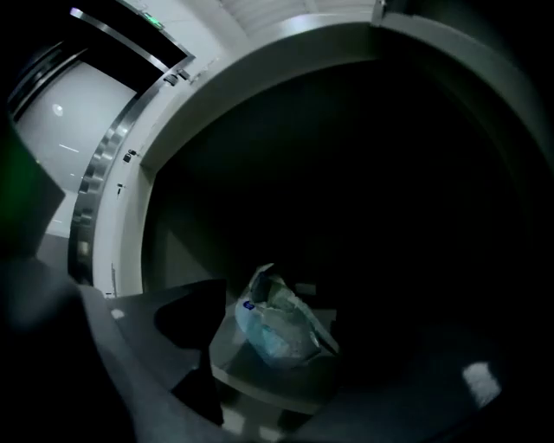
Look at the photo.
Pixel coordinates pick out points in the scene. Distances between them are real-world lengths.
[INFO] spatial distance pixel (162, 220) to pixel (168, 266): 6.0 cm.
[INFO] pixel (162, 220) depth estimate: 13.9 cm.
[INFO] depth reading for pixel (168, 266): 13.3 cm.
